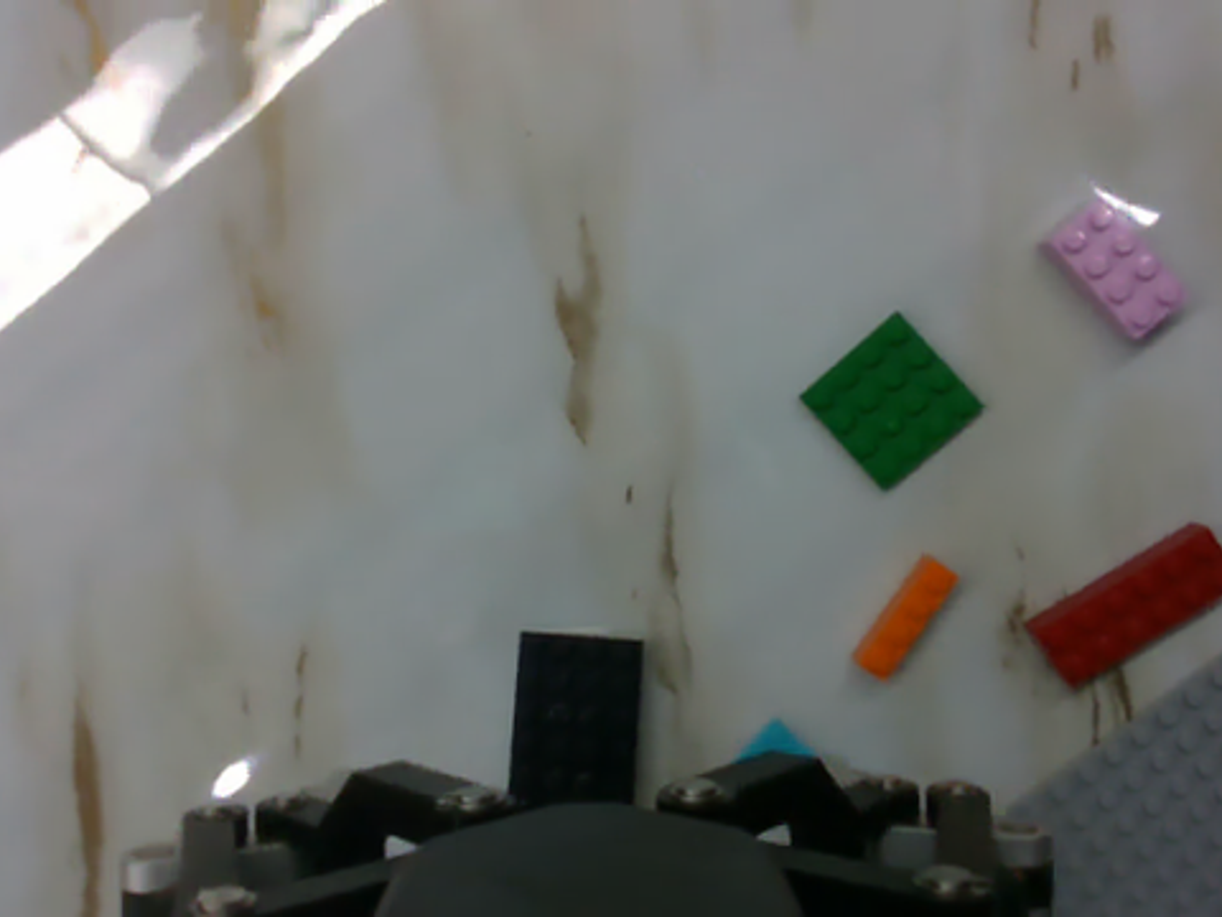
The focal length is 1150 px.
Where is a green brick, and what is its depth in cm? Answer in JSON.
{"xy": [889, 398], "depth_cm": 28.4}
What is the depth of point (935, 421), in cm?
28.2
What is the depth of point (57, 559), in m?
0.303
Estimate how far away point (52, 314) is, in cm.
30.0
